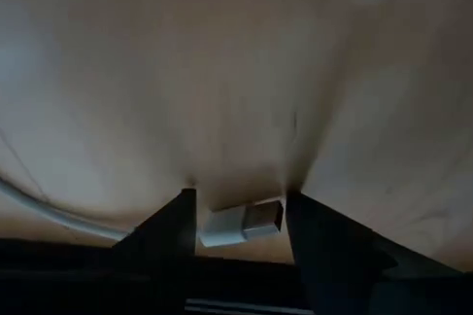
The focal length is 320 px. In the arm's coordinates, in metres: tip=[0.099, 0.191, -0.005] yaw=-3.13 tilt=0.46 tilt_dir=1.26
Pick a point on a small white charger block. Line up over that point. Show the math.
Small white charger block: at (239, 224)
Where the gripper would land: (240, 191)
Offset right in the picture ≈ 0.000 m
Offset up in the picture ≈ -0.005 m
Picture right, in the arm's axes = (cos(yaw), sin(yaw)) = (cos(-3.13), sin(-3.13)) = (-1.000, -0.012)
Picture up, in the arm's axes = (-sin(yaw), cos(yaw)) = (0.012, -1.000)
Move = offset right × picture right + offset up × picture up = 0.000 × (-1.000, -0.012) + (-0.005) × (0.012, -1.000) = (0.000, 0.005) m
Goal = tip + move = (0.099, 0.191) + (0.000, 0.005) = (0.099, 0.196) m
Length of the move = √(0.000² + 0.005²) = 0.005 m
Already lined up (within 0.02 m)? 0.005 < 0.02, so yes
